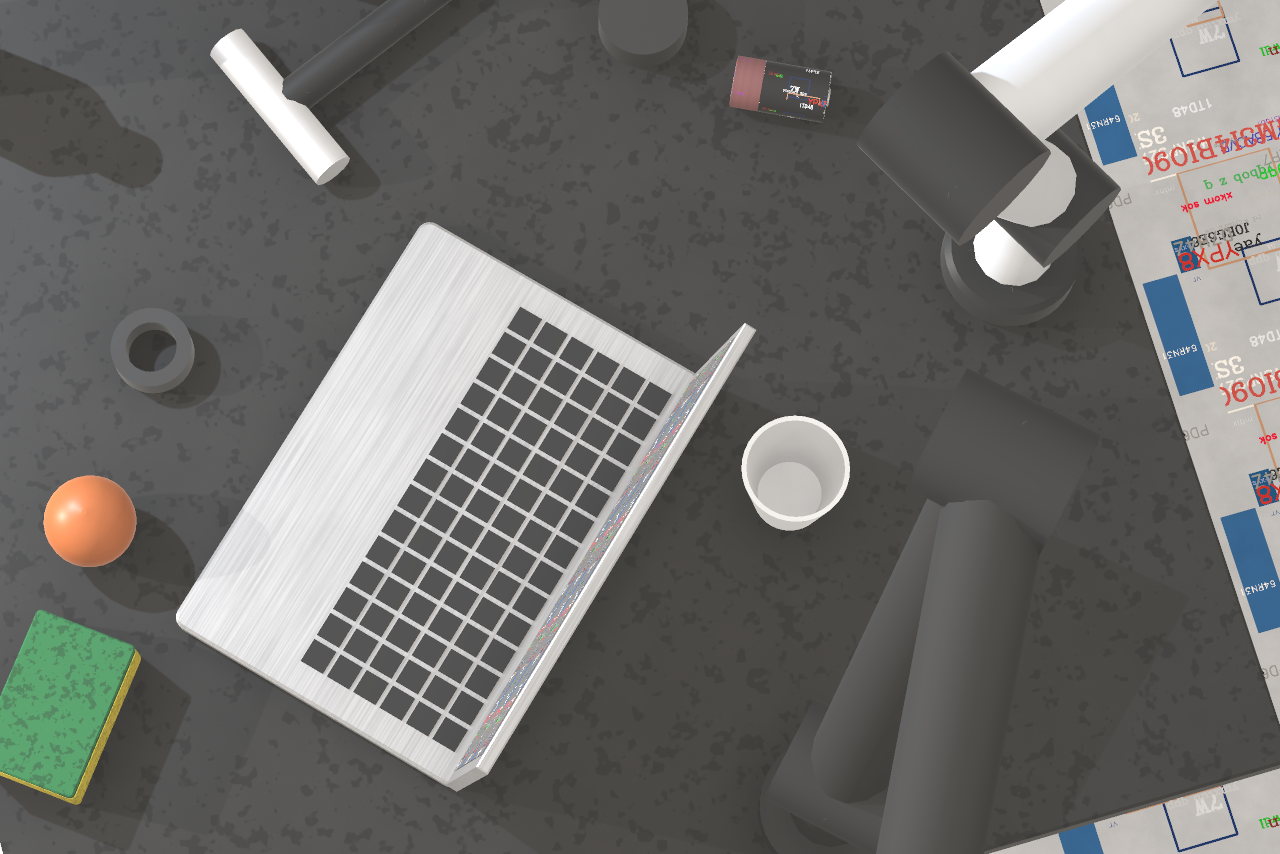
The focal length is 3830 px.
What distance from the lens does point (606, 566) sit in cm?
219.9

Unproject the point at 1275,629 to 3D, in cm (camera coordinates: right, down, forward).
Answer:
(54.4, 17.3, 328.3)

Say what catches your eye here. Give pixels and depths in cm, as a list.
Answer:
- battery (780, 89): 243.3 cm
- sponge (62, 705): 233.4 cm

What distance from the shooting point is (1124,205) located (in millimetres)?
3366

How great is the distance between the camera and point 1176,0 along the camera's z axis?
2028 mm

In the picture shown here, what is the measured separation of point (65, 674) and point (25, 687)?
2.5 centimetres

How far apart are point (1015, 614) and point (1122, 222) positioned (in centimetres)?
158.0

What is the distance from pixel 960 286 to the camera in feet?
7.89

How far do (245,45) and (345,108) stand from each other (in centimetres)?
7.5

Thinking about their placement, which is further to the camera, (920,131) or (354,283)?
(354,283)

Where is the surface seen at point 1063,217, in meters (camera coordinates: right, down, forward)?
(0.248, -0.123, 2.242)

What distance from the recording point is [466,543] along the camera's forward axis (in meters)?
2.38

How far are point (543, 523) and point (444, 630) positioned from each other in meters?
0.09

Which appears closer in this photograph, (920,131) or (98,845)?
(920,131)

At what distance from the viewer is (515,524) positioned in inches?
94.00

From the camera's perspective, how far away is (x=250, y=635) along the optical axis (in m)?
2.37

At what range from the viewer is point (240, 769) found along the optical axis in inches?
93.08
